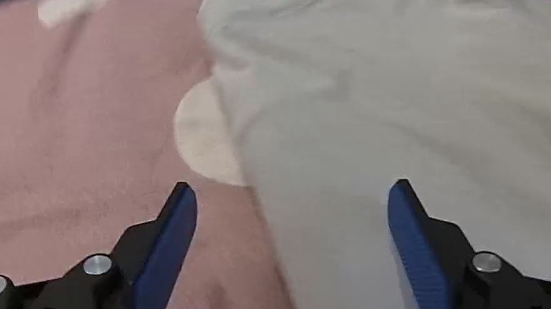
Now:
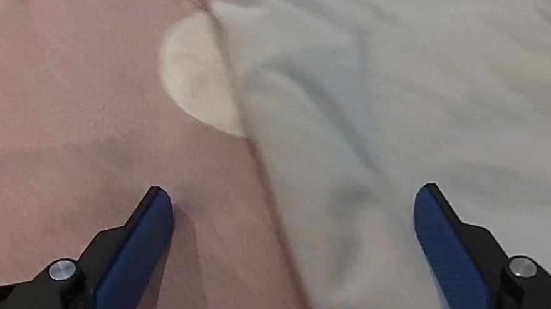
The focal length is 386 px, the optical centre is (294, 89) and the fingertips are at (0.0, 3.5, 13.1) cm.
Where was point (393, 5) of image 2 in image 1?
[378, 50]
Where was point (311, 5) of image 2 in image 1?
[295, 65]
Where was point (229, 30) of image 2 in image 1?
[227, 93]
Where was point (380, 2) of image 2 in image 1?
[365, 48]
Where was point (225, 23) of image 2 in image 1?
[224, 86]
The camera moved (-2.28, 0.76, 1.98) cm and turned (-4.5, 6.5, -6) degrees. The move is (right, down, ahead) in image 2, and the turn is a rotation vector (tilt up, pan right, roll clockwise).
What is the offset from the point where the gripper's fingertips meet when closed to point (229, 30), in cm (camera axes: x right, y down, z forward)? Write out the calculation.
Same point in image 1: (227, 93)
Lens distortion: small
Without the rotation = (227, 93) rotated by (4.5, -6.5, 6) degrees = (182, 53)
Parallax in x = 182 - 229 = -47 px
Pixels from centre = 182 - 294 = -112 px
Depth = (focal length * move right - pixels from centre * move ahead) / parallax = (386 * (-2.28) - (-112) * 1.98) / (-47) = (-880.08 - (-221.76)) / (-47) = -658.32 / (-47) = 14.0 cm
Right of the camera = (x - centre x) * depth / focal length = (229 - 294) * 14.0 / 386 = -2.4 cm
Down from the camera = (y - centre y) * depth / focal length = (30 - 89) * 14.0 / 386 = -2.1 cm
Offset = (right, down, depth) - fingertips = (-2.4, -2.1, 14.0) - (0.0, 3.5, 13.1) = (-2.4, -5.6, 0.9) cm
Between the fingers? no
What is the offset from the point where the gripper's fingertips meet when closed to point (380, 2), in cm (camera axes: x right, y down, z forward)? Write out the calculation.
Same point in image 1: (365, 48)
Lens distortion: small
Without the rotation = (365, 48) rotated by (4.5, -6.5, 6) degrees = (326, 23)
Parallax in x = 326 - 380 = -54 px
Pixels from centre = 326 - 294 = 32 px
Depth = (focal length * move right - pixels from centre * move ahead) / parallax = (386 * (-2.28) - 32 * 1.98) / (-54) = (-880.08 - 63.36) / (-54) = -943.44 / (-54) = 17.5 cm
Right of the camera ≈ 4.1 cm
Down from the camera ≈ -4.1 cm
Offset = (right, down, depth) - fingertips = (4.1, -4.1, 17.5) - (0.0, 3.5, 13.1) = (4.1, -7.6, 4.4) cm
Between the fingers? no
